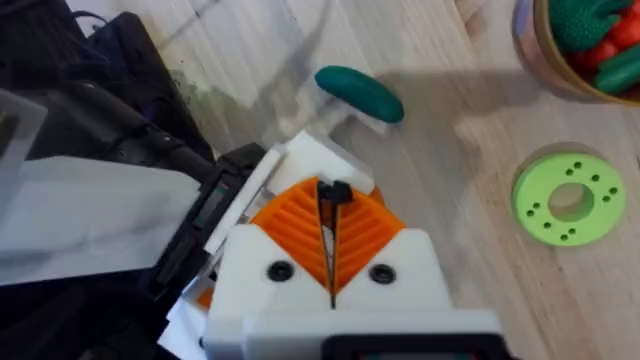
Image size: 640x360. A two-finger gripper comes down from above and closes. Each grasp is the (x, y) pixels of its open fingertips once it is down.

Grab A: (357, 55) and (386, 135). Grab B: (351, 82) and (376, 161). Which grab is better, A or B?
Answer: A

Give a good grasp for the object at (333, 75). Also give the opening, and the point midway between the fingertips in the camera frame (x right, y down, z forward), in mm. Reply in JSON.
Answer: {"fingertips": [[348, 115], [375, 66]], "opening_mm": 53, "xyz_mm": [36, -80, 354]}

